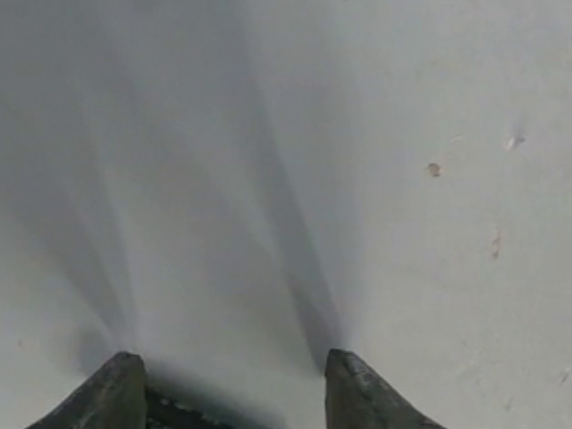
Q1. Distance of the spot at pixel (24, 399) from the lens?
A1. Close to 6.3 inches.

Q2. what is distance between the spot at pixel (24, 399) and the spot at pixel (91, 93)
A2. Estimated: 2.7 inches.

Q3. Which one is more distant from the lens: the spot at pixel (434, 428) or the spot at pixel (91, 93)?
A3. The spot at pixel (91, 93) sits farther back.

